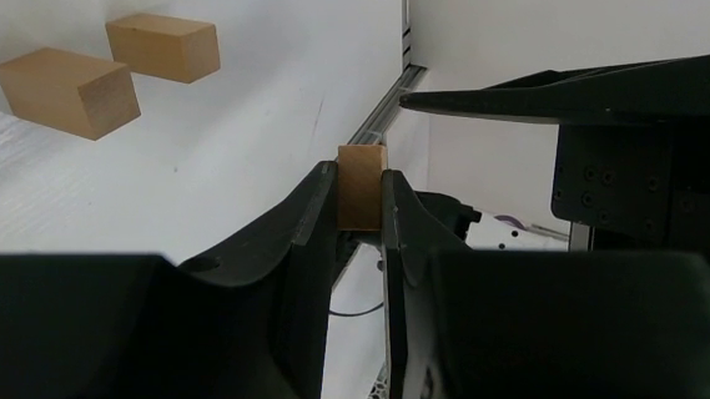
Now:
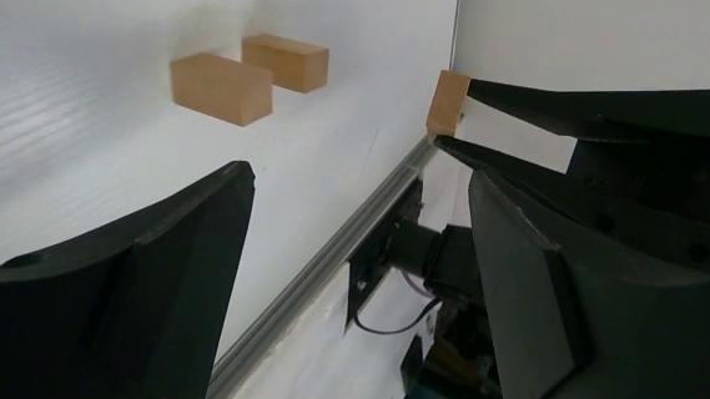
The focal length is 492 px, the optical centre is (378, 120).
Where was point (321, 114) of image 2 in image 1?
[242, 96]
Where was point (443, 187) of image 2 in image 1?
[413, 148]
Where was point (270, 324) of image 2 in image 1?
hidden
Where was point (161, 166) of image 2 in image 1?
[14, 194]
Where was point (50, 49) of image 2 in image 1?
out of view
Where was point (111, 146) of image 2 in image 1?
out of view
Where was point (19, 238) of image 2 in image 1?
out of view
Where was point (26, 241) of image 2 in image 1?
out of view
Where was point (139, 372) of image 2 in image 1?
on the gripper
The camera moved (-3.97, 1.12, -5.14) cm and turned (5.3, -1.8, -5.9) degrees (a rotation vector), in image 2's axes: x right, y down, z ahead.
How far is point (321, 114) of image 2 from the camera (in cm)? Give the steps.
Same point in image 1: (242, 96)
Lens distortion: small
Without the rotation = (242, 96) rotated by (-5.3, 1.8, 5.9) degrees = (259, 129)
Parallax in x = 259 - 321 = -62 px
Pixels from centre = 259 - 378 = -119 px
Depth = (focal length · move right - pixels from centre · move ahead) / parallax = (492 · (-3.97) - (-119) · (-5.14)) / (-62) = (-1953.24 - 611.66) / (-62) = -2564.9 / (-62) = 41.4 cm
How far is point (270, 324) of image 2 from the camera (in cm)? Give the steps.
Same point in image 1: hidden, so can't triangulate
Estimated depth ≈ 42.6 cm
